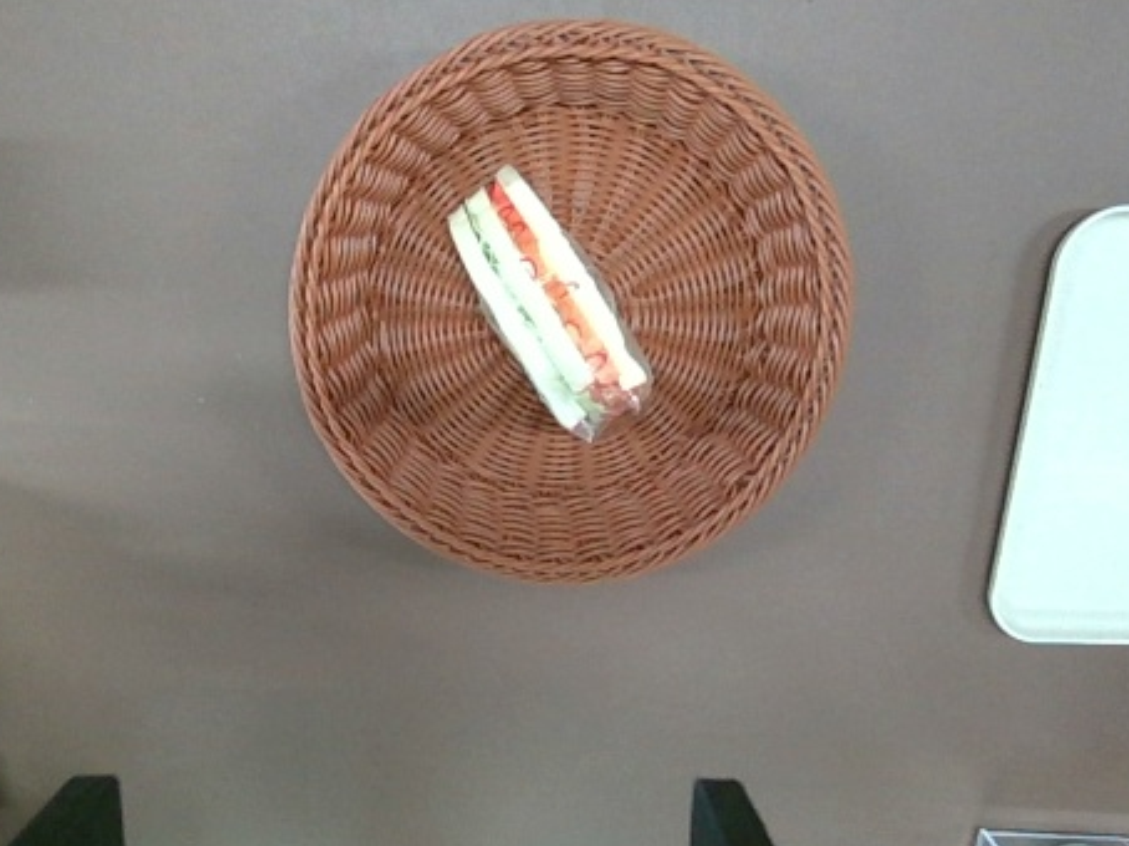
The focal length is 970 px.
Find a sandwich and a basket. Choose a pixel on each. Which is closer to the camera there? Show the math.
Sandwich: pixel (548, 304), depth: about 45.9 cm
Basket: pixel (729, 459), depth: about 54.3 cm
Compare the depths: 45.9 < 54.3
Closer to the camera: sandwich
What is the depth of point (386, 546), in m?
0.602
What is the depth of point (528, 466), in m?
0.570
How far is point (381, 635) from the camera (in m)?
0.621
